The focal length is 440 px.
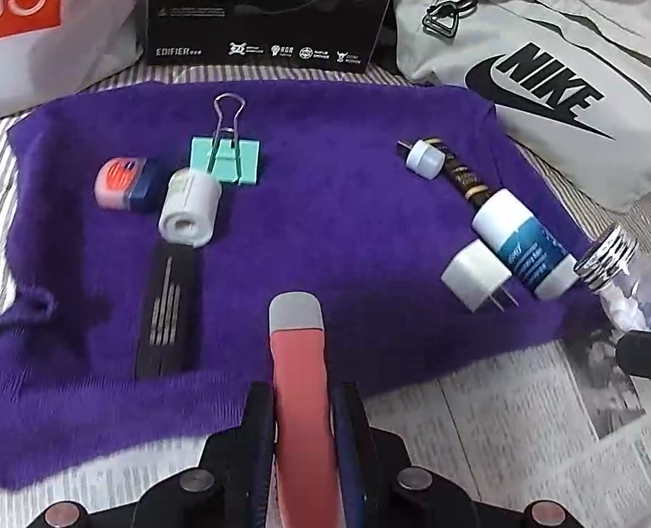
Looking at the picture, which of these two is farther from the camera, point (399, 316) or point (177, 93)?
point (177, 93)

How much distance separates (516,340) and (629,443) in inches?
4.58

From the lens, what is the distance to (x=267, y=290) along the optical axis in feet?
0.734

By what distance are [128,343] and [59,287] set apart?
0.147 ft

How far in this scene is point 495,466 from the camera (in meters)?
0.194

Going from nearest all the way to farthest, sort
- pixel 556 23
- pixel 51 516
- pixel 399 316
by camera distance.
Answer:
pixel 51 516, pixel 399 316, pixel 556 23

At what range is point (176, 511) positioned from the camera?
0.066 meters

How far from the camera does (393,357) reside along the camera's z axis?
0.638ft

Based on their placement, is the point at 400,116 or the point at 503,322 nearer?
the point at 503,322

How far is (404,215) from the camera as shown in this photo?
28.2cm

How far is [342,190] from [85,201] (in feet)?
0.528

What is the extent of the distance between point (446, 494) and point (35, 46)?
1.087 ft

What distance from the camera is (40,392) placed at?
0.433 feet

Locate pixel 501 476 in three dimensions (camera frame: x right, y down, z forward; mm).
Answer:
(91, 107, 191)

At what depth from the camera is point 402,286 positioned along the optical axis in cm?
24.5

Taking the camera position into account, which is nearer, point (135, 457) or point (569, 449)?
point (135, 457)

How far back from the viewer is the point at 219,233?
23.9 centimetres

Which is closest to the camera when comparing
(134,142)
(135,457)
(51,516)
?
(51,516)

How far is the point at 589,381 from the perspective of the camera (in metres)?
0.240

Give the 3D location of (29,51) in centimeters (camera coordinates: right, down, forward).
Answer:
(-20.1, -15.1, 22.6)

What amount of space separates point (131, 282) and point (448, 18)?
35.7 centimetres

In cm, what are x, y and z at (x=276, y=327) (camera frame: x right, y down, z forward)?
(-1.4, 1.9, 12.9)

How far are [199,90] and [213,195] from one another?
0.320 feet
